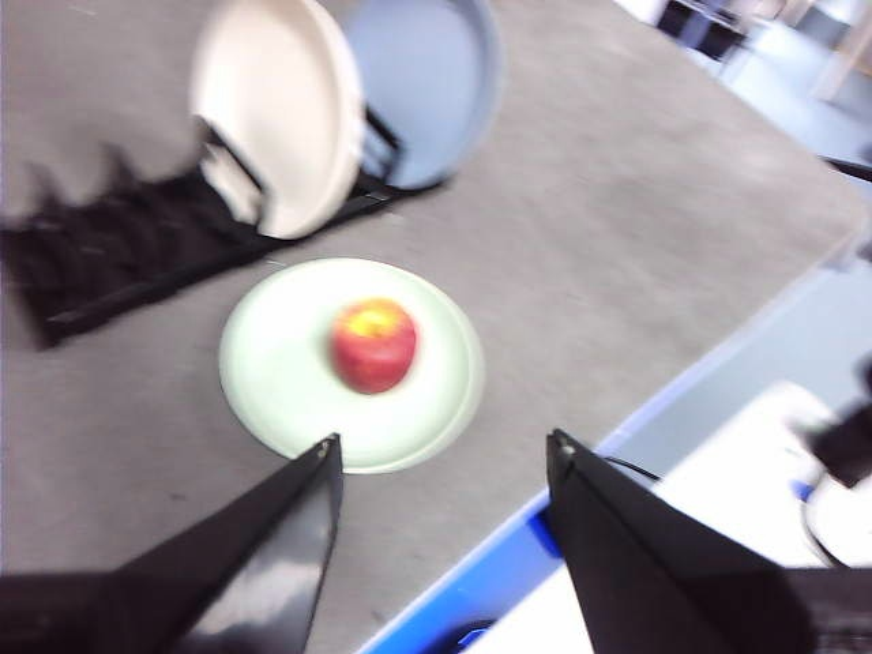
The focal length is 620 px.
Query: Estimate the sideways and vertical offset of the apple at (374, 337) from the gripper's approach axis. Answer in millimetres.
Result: left: 55 millimetres and down: 100 millimetres
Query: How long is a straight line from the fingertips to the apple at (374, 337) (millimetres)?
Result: roughly 345 millimetres
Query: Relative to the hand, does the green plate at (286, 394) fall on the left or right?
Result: left
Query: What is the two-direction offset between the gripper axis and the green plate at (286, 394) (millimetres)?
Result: left: 125 millimetres and down: 148 millimetres
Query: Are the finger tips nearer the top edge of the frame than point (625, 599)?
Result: yes
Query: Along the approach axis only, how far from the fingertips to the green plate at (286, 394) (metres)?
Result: roughly 0.322 metres
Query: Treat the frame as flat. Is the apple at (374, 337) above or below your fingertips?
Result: above
